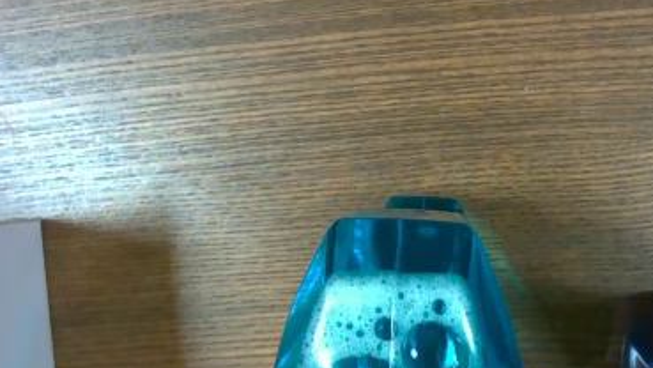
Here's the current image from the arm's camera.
distance from camera to the spot at 397,128?
8.2 inches

How far away from the viewer does the spot at 273,191 sit?
8.6 inches

Is the spot at 588,161 further back in the scene than the spot at 181,314? (yes/no)
No

